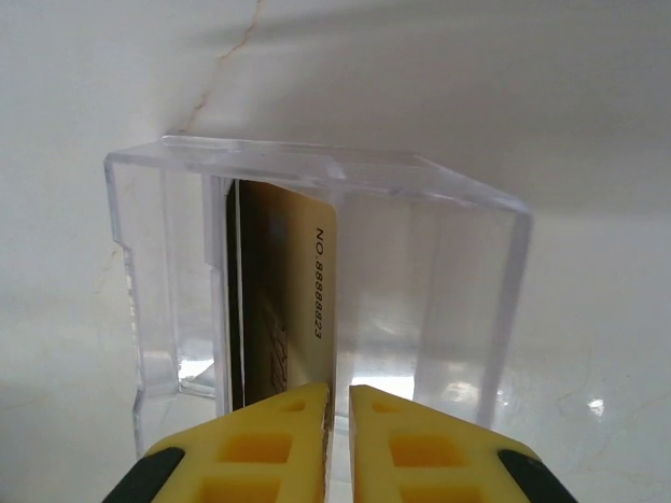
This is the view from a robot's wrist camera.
Please compare the surface at <117, 254> and the surface at <429, 235> and say which is nearer to the camera.
the surface at <429, 235>
Please compare the surface at <129, 460> and the surface at <361, 260> and say which is nearer to the camera.
the surface at <361, 260>
Estimate, in the real 3D scene, the distance from the surface at <429, 235> to the surface at <371, 232>.
1.9 cm
Estimate how far from the lens the surface at <371, 232> is.
14.2 cm
Please report the distance between the lens and the surface at <442, 142>.
12.8 cm
Depth reading at the surface at <241, 80>?
14.0 cm
